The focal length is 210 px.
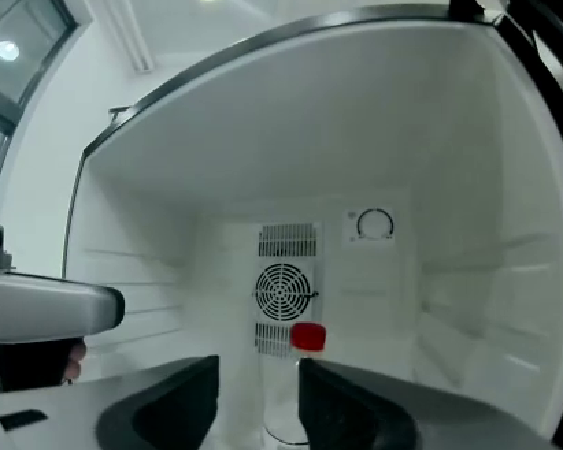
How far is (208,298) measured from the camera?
0.323 meters

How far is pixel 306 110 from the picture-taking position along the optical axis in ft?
0.472

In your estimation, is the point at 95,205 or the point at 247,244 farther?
the point at 247,244

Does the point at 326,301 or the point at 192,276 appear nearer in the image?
the point at 326,301

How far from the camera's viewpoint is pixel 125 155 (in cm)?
18.4

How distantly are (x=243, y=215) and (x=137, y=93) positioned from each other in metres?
4.426

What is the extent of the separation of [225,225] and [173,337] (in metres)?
0.216

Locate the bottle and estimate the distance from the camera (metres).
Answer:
(285,438), 0.218 metres

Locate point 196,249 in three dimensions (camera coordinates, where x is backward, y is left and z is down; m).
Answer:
(-0.352, 0.155, 0.043)

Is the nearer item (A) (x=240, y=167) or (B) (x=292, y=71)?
(B) (x=292, y=71)

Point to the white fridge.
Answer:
[474,179]

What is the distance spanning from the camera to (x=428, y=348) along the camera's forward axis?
0.163 metres

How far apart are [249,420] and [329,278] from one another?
27.7 centimetres

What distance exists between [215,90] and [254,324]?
0.292 metres

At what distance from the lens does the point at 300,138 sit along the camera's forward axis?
0.587ft

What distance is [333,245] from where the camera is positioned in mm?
274

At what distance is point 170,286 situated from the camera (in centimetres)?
29.5

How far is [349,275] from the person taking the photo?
256 mm

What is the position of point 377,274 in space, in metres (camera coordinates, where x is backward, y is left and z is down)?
(-0.244, -0.122, 0.059)
